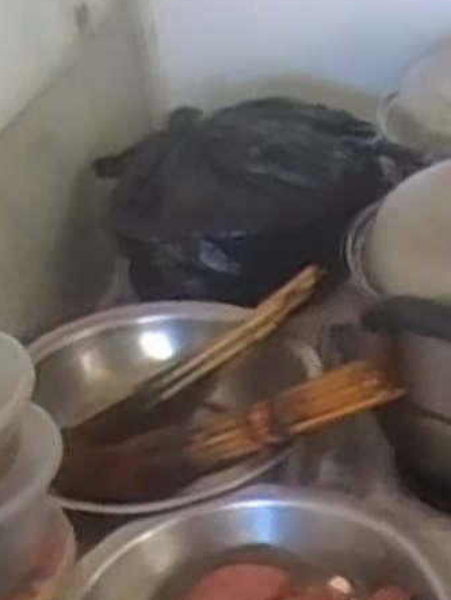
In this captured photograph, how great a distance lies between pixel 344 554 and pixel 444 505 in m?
0.109

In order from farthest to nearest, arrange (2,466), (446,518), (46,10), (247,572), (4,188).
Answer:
1. (46,10)
2. (4,188)
3. (446,518)
4. (247,572)
5. (2,466)

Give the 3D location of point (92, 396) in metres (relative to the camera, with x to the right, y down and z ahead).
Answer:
(-0.111, 0.081, 0.893)

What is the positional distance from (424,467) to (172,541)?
0.663 feet

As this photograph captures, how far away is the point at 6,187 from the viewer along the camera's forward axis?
933 millimetres

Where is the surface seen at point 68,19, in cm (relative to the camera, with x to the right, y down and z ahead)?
(-14.8, -26.2, 106.7)

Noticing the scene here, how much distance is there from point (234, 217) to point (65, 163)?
199mm

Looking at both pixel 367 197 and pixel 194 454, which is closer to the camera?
pixel 194 454

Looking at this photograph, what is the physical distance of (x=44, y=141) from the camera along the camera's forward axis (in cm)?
100.9

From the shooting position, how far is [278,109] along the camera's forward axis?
108.0 centimetres

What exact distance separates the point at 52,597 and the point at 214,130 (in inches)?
19.46

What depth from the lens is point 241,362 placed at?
2.886 ft

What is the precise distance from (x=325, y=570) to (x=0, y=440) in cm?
25.8

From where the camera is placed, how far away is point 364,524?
697mm

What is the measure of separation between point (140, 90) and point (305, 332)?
326mm

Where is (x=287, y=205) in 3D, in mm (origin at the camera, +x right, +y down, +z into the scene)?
(55, -82, 958)

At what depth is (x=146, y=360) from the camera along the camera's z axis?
35.40 inches

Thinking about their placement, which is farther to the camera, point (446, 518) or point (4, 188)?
point (4, 188)

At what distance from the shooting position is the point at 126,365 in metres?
0.895

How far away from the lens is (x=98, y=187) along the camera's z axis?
108.8 centimetres

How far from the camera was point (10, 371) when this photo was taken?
63.3 cm

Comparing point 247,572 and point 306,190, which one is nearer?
point 247,572

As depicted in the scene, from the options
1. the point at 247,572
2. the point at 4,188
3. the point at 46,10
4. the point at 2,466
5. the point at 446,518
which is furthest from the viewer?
the point at 46,10
